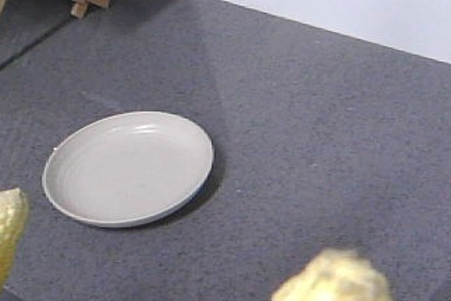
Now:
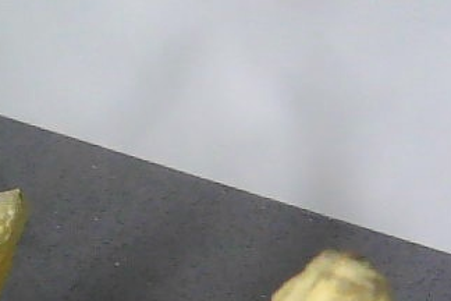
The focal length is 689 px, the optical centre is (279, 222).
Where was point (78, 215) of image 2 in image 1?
[308, 75]
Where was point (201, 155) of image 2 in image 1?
[413, 30]
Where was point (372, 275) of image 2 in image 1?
moved
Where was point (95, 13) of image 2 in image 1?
out of view
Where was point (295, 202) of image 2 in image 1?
out of view
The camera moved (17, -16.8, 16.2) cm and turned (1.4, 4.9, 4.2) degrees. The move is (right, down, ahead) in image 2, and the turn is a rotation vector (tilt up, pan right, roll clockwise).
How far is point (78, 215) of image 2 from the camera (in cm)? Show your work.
Match in image 1: (308, 75)
Lens distortion: small
Without the rotation = (308, 75) rotated by (-1.4, -4.9, -4.2) degrees = (239, 93)
Disparity in x = 239 - 78 = 161 px
Pixels from centre = 239 - 279 = -40 px
Depth = (focal length · move right - pixels from centre · move ahead) / disparity = (689 · 17 - (-40) · 16.2) / 161 = (11713 - (-648)) / 161 = 12361 / 161 = 76.8 cm
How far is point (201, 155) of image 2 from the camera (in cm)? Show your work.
Match in image 1: (413, 30)
Lens distortion: small
Without the rotation = (413, 30) rotated by (-1.4, -4.9, -4.2) degrees = (339, 43)
Disparity in x = 339 - 201 = 138 px
Pixels from centre = 339 - 279 = 60 px
Depth = (focal length · move right - pixels from centre · move ahead) / disparity = (689 · 17 - 60 · 16.2) / 138 = (11713 - 972) / 138 = 10741 / 138 = 77.8 cm
